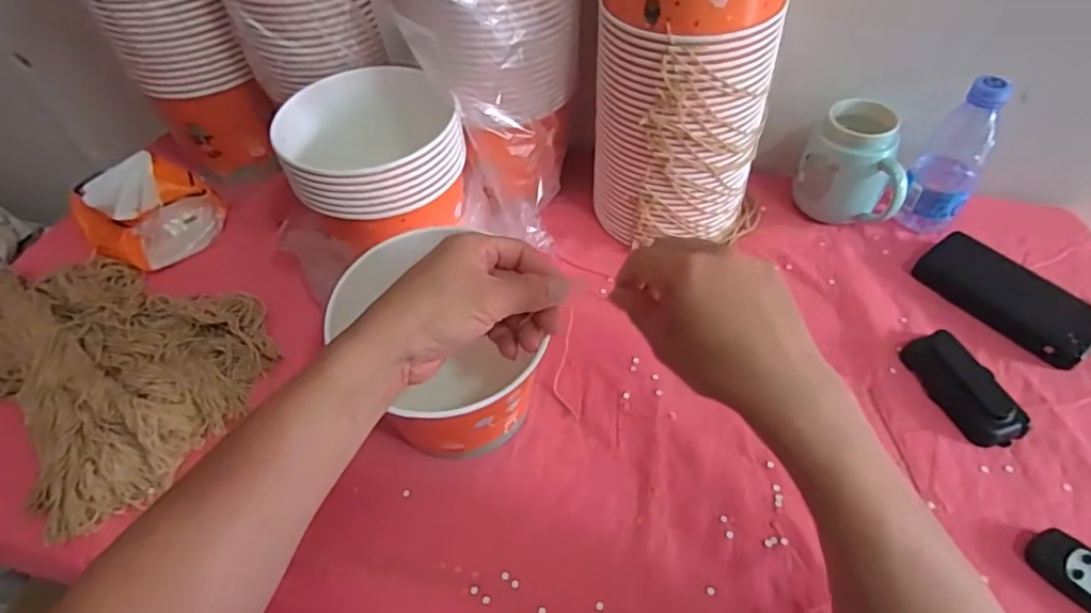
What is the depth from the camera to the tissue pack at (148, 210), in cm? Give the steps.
Edge pixels: (91, 245), (204, 182)
Actual size across the line of sight ≈ 14.5 cm
Size in pixels = √((204 − 91)² + (245 − 182)²) = 129 px
Focal length ≈ 600 px
Distance from the camera = focal length × actual size / size in pixels = 600 × 14.5 / 129 = 67.4 cm
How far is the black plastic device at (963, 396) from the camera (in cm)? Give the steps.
Edge pixels: (916, 338), (1011, 444)
Actual size across the line of sight ≈ 12.4 cm
Size in pixels = √((1011 − 916)² + (444 − 338)²) = 142 px
Distance from the camera = focal length × actual size / size in pixels = 600 × 12.4 / 142 = 52.4 cm
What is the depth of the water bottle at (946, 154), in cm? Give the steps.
Edge pixels: (1006, 79), (910, 229)
Actual size across the line of sight ≈ 18.1 cm
Size in pixels = √((1006 − 910)² + (229 − 79)²) = 178 px
Distance from the camera = focal length × actual size / size in pixels = 600 × 18.1 / 178 = 61.0 cm
